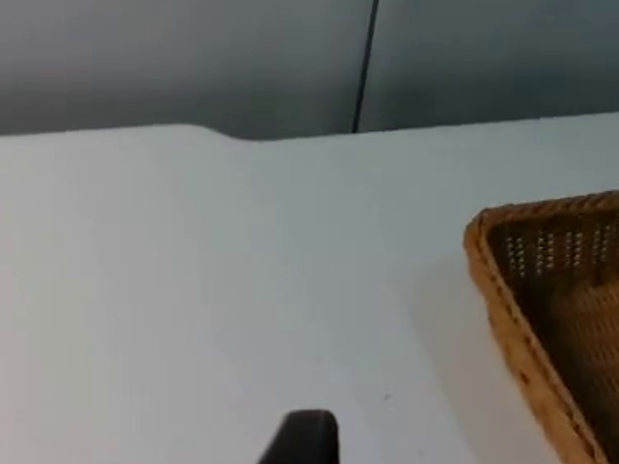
What depth does the camera see point (445, 63) at in millimetres?
866
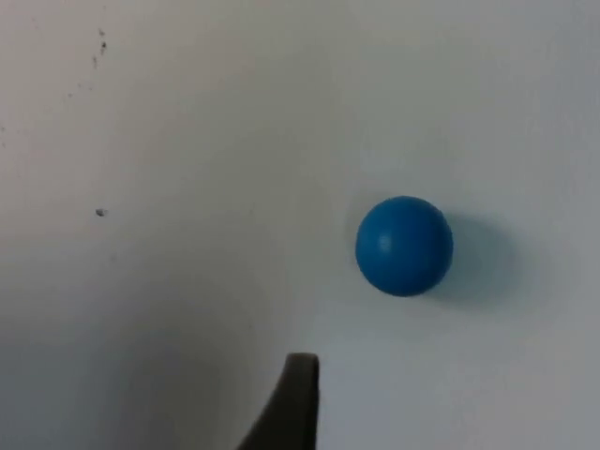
What depth does the camera see point (535, 382) at in millimetres?
283
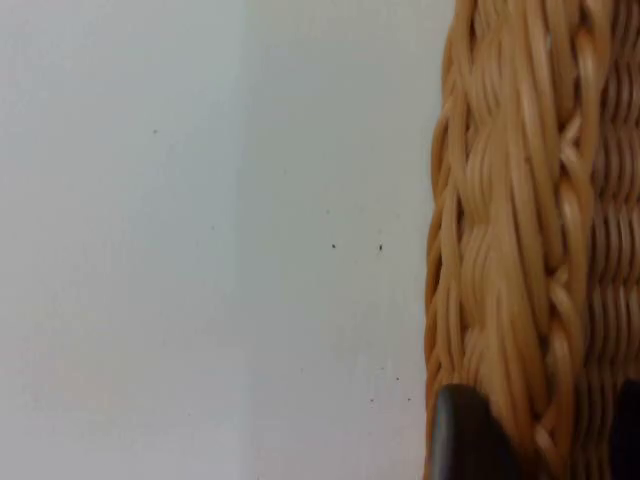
What depth does the camera see point (393, 388) at in millimetres?
180
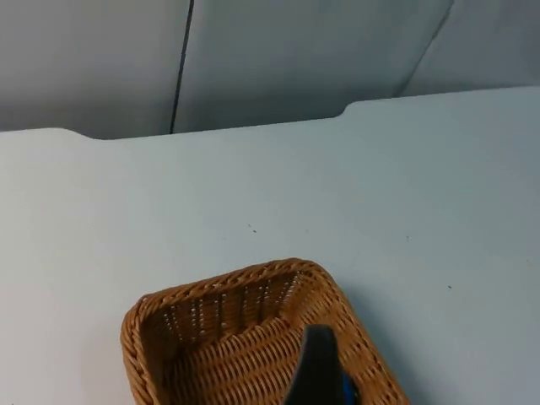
What depth does the camera see point (396, 249) at in millimetres?
625
